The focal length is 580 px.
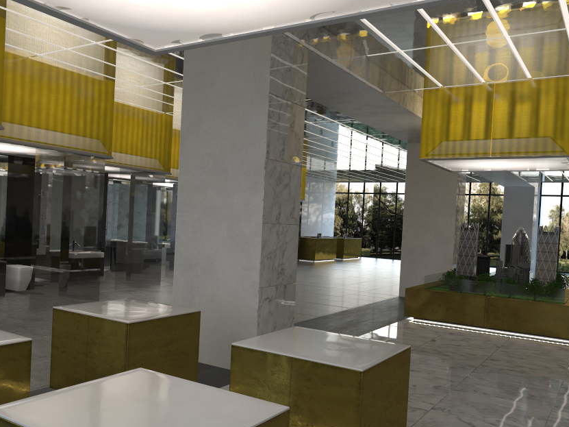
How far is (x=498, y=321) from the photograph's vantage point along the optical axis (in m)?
15.8

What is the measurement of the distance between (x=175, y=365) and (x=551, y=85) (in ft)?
38.1

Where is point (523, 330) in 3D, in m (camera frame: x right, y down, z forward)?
(5.32, 2.73, 15.61)

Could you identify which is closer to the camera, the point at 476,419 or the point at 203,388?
the point at 203,388

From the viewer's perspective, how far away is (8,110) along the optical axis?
38.7 feet

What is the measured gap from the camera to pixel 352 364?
18.1 ft

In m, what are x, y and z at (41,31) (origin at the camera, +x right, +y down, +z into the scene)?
(-4.60, -3.58, 10.68)

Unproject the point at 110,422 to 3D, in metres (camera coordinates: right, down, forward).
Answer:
(-1.00, 1.23, 3.28)

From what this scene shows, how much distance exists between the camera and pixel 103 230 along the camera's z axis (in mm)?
21279

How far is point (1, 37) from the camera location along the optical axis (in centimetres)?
982

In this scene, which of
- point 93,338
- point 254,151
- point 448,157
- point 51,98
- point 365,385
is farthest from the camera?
point 448,157

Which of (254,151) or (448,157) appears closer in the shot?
(254,151)

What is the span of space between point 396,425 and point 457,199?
16281 mm

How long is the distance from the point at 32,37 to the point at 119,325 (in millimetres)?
7394

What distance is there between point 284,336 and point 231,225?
3.24m

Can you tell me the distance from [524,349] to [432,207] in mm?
8763

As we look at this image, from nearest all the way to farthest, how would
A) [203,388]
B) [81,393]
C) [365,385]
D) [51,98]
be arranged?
1. [81,393]
2. [203,388]
3. [365,385]
4. [51,98]

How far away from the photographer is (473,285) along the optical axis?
16.4 meters

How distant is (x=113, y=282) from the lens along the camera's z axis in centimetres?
1953

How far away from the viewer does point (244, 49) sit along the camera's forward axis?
9.50 meters

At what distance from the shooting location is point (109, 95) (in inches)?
583

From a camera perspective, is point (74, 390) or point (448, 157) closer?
point (74, 390)

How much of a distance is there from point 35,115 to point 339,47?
6.62 meters
